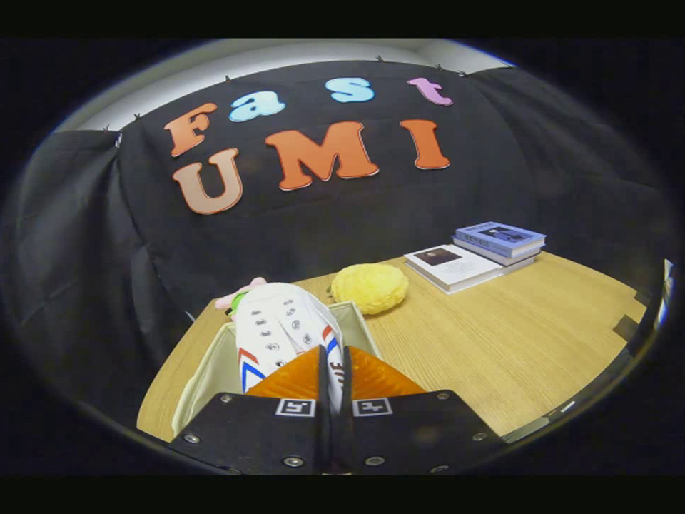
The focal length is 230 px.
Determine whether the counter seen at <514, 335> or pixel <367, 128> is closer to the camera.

The counter seen at <514, 335>

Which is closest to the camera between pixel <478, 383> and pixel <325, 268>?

Pixel <478, 383>

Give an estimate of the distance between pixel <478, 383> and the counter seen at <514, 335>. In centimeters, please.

13 cm

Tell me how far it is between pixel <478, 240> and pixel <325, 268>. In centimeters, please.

56 cm

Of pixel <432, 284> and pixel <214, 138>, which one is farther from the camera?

Pixel <214, 138>

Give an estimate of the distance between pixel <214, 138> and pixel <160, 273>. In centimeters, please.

67 cm

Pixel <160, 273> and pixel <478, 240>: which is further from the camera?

Pixel <160, 273>

